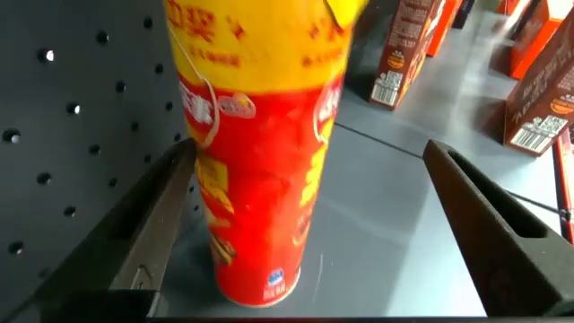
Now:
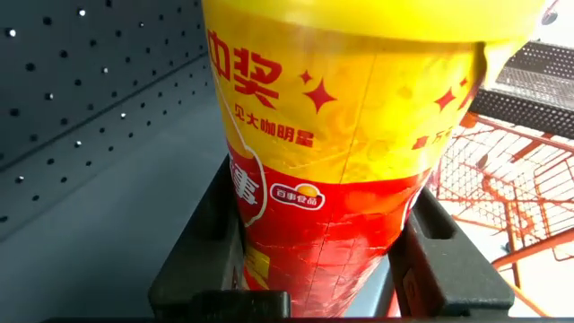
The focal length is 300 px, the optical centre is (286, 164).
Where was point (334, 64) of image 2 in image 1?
moved
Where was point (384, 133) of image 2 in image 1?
moved
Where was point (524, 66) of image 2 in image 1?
out of view
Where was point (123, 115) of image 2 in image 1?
hidden
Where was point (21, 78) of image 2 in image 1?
[160, 120]
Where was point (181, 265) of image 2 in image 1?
on the gripper
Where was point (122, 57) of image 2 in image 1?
hidden
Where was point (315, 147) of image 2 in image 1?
moved
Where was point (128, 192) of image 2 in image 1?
hidden
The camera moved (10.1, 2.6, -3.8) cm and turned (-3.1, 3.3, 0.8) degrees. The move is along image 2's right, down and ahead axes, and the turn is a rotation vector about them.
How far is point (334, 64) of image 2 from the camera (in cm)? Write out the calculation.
In image 1: it moved, so can't triangulate
Estimated depth ~ 4.5 cm
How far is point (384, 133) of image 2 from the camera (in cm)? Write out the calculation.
In image 1: it moved, so can't triangulate
Estimated depth ~ 5.3 cm
